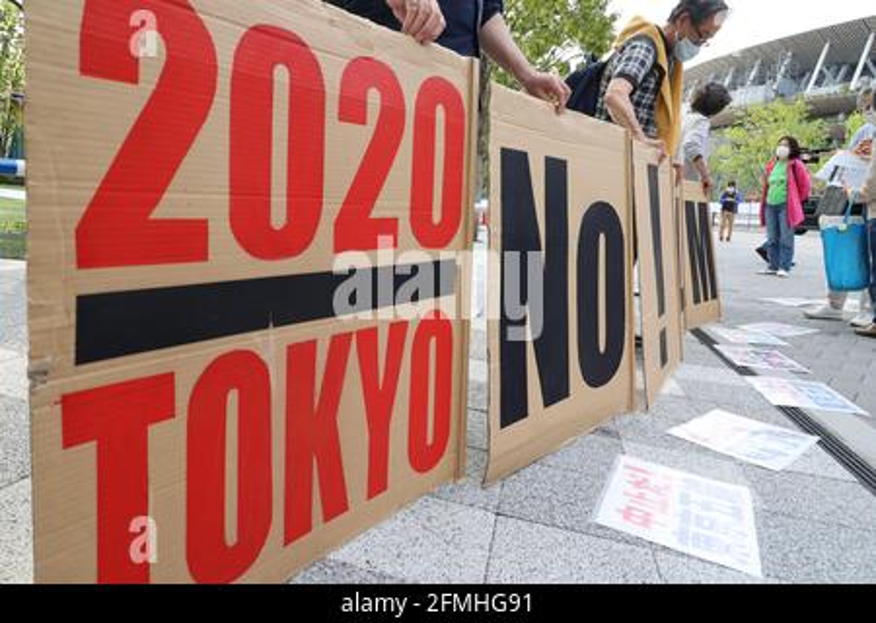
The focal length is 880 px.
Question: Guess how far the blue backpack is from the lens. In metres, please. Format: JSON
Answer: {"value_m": 3.88}

